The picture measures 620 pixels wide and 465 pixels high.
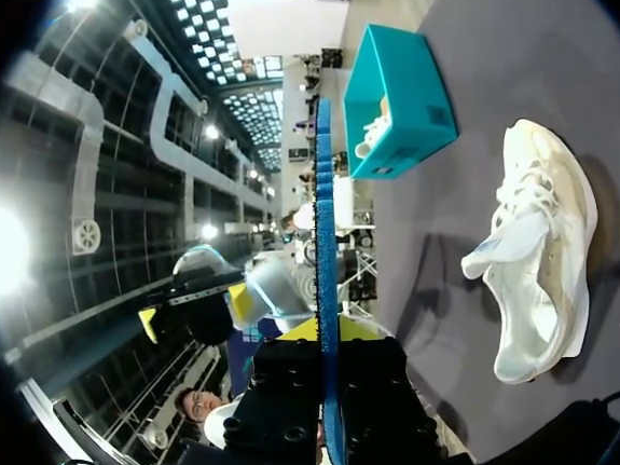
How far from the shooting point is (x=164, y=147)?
4.684 meters

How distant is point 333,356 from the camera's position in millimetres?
77

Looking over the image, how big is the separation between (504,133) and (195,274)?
0.492 m

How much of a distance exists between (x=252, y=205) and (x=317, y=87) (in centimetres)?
429.2

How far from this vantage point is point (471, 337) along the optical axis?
310 millimetres

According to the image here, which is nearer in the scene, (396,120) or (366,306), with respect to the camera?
(396,120)

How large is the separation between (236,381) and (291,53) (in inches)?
264.68

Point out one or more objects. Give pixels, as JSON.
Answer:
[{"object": "insole", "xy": [325, 215]}]

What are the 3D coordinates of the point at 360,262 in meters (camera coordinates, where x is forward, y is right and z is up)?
(2.859, 0.649, -0.390)

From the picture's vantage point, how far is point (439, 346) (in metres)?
0.419

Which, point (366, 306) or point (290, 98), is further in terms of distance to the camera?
point (290, 98)

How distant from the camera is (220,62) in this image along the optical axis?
15.785 feet

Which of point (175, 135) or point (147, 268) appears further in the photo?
point (175, 135)

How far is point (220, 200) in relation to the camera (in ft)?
23.246

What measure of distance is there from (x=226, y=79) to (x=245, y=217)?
15.263 feet

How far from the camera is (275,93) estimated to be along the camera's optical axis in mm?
6176

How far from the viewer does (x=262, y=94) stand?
6.210 m

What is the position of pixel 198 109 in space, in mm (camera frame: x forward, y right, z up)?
(5782, -3581, 3819)
